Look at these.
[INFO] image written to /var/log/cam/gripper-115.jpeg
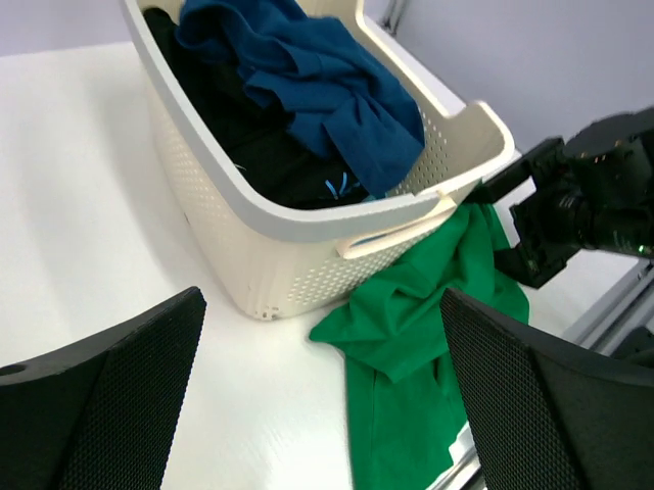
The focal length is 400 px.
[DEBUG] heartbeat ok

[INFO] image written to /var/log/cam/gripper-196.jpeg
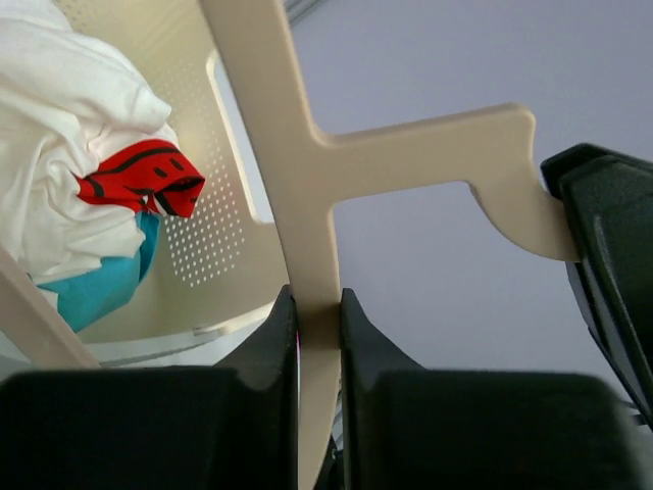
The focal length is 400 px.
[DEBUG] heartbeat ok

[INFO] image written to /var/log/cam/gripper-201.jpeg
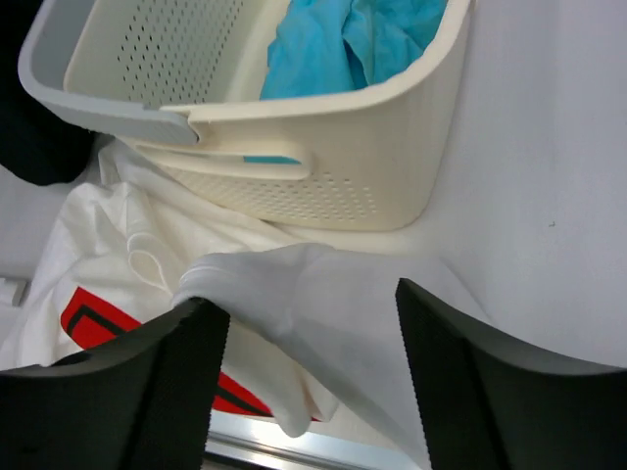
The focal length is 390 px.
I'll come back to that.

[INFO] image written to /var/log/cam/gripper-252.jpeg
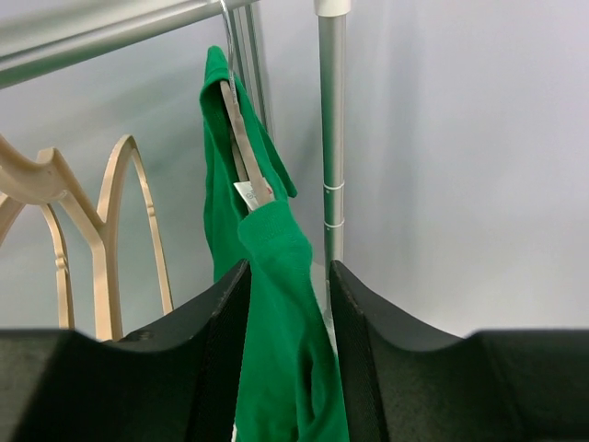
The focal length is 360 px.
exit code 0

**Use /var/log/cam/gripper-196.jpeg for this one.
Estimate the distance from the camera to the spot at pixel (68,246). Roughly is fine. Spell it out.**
thirty centimetres

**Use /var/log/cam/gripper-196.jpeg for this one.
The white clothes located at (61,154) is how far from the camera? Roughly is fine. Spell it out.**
twenty-eight centimetres

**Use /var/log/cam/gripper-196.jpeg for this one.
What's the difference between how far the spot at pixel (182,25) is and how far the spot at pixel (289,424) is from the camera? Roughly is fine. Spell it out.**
thirty-five centimetres

